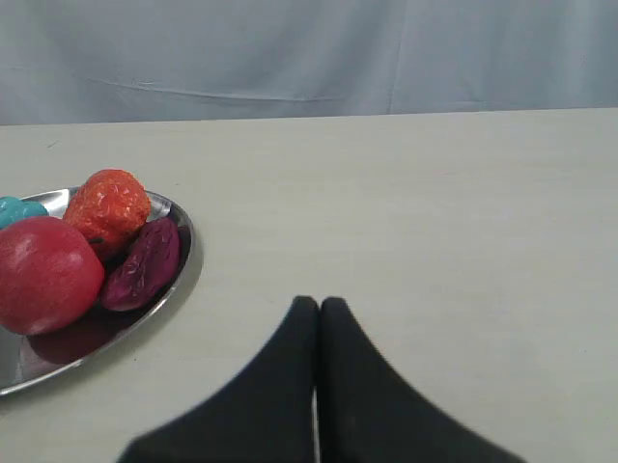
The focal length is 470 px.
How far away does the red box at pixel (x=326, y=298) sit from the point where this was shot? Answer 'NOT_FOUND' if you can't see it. NOT_FOUND
Check whether the distance from the camera to point (x=423, y=137) is below 100cm. Return a boolean. True
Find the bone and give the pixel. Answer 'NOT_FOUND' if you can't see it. NOT_FOUND
Is the plate at pixel (x=179, y=280) nearer the camera than point (x=275, y=31) is? Return a boolean. Answer 'NOT_FOUND' if you can't see it. True
What's the range from the camera to point (x=473, y=407)? 29.9cm.
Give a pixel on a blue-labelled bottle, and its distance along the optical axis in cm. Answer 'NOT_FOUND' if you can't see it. NOT_FOUND
